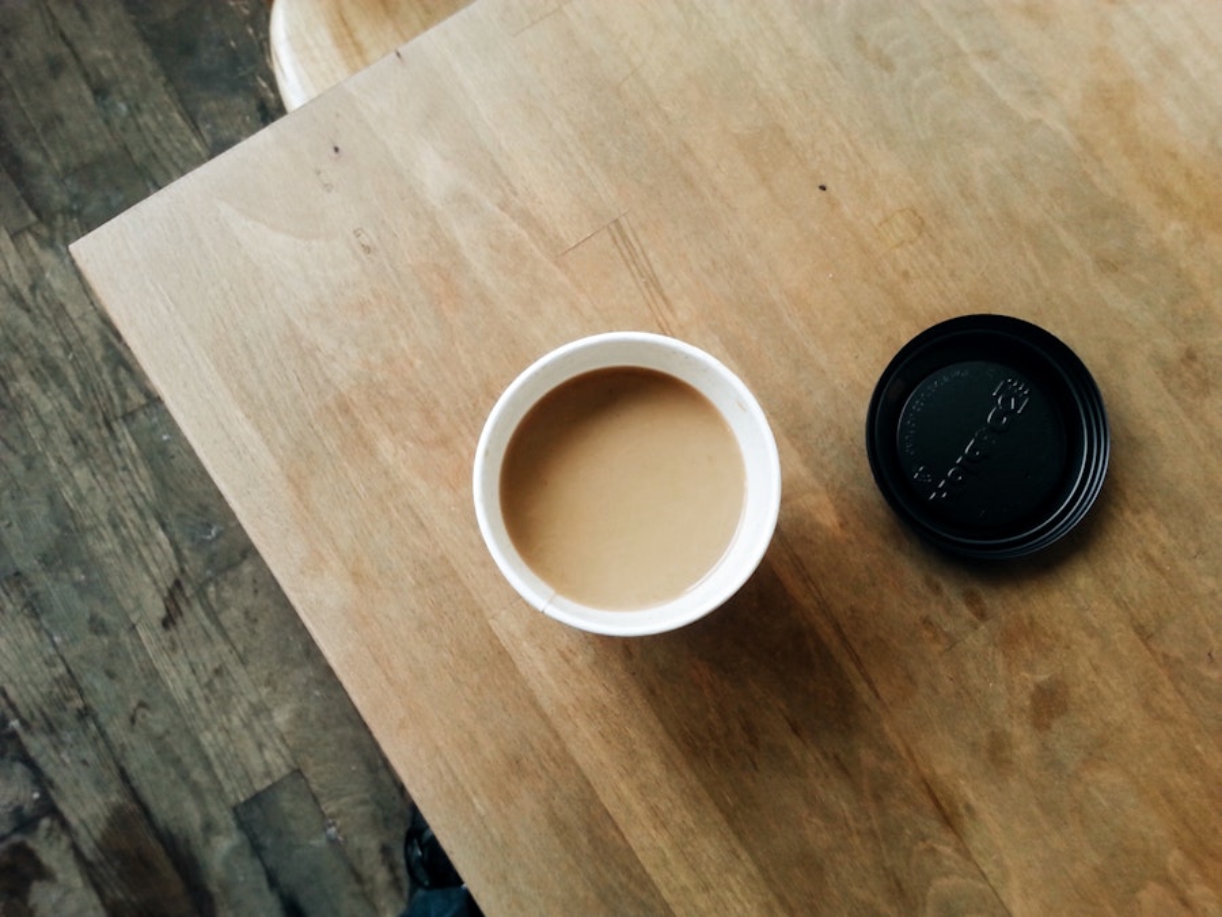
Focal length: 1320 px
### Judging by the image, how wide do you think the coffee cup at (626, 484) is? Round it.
10 cm

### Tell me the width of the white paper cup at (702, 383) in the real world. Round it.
10 cm

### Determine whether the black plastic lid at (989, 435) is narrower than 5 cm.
no

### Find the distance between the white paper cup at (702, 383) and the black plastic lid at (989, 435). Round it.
10 cm

